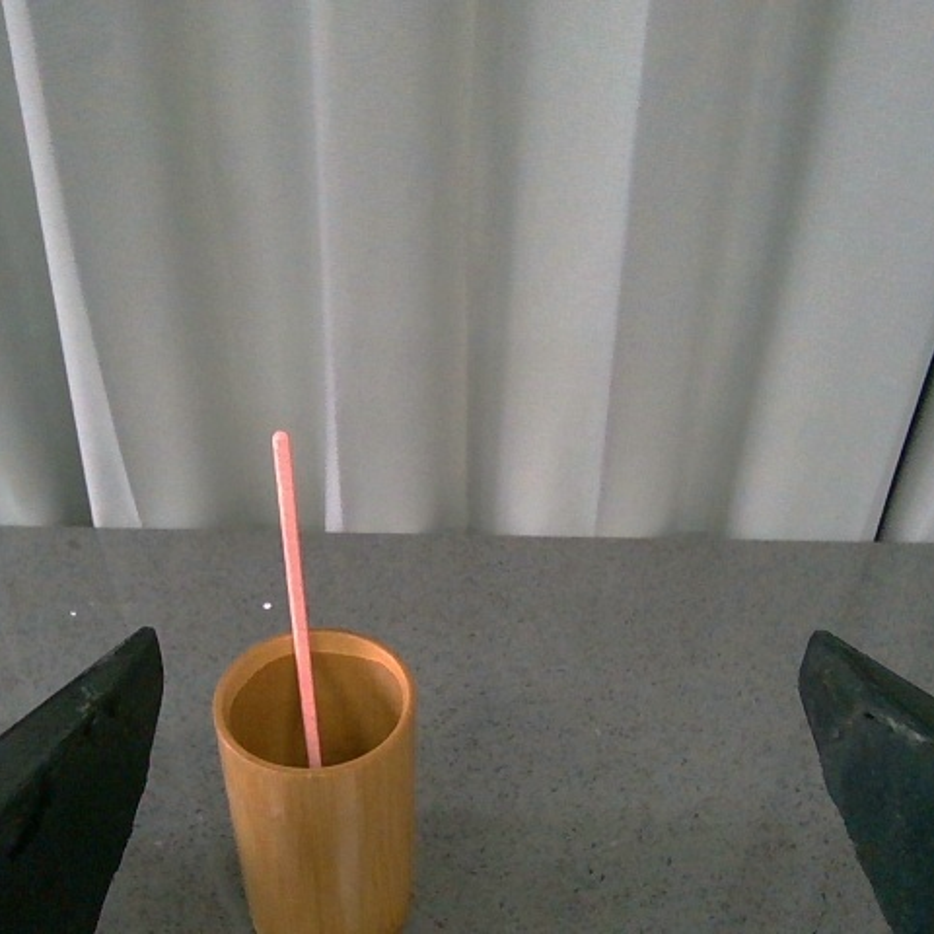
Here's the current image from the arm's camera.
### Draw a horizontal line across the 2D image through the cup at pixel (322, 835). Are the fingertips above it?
yes

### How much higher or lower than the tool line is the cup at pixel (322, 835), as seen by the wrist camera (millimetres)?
down: 197

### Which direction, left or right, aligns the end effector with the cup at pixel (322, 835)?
left

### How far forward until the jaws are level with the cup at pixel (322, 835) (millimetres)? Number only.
111

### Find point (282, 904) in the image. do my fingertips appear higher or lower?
higher

